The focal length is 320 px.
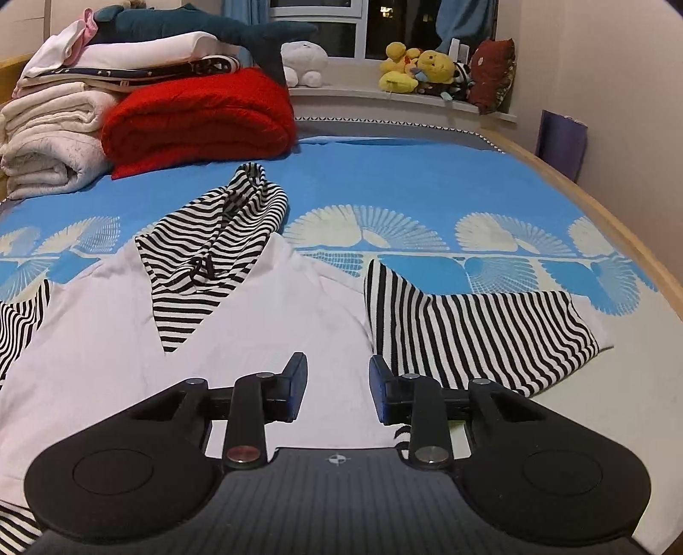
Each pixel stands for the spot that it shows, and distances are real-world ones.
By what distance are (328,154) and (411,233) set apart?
0.45m

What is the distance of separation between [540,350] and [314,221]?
40.8cm

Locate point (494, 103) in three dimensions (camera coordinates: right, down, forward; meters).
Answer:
(0.672, -0.803, 1.106)

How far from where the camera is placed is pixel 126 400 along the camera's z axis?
0.828 ft

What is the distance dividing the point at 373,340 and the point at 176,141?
78.2cm

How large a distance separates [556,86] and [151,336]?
168.5cm

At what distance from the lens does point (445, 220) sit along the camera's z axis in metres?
0.57

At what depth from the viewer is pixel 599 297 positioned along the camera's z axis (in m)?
0.41

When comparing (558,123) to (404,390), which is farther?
(558,123)

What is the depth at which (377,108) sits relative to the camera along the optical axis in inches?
45.41

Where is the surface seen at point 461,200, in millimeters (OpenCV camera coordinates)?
(264, -190, 642)

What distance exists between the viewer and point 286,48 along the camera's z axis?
103.8cm

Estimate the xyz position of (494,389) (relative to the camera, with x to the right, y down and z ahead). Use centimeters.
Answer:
(4.6, 3.0, 8.3)

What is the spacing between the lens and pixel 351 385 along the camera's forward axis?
291mm

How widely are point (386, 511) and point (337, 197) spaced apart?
24.42 inches

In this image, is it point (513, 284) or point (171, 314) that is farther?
point (513, 284)

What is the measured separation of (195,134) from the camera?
718 millimetres

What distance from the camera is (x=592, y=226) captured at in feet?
1.90

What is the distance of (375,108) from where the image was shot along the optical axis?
1152 millimetres

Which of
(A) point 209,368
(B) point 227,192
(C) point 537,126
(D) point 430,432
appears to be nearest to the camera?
(D) point 430,432

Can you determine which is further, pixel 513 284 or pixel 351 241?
pixel 351 241

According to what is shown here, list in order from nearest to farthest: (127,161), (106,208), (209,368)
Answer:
(209,368), (106,208), (127,161)

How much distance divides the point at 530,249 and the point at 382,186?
1.126ft
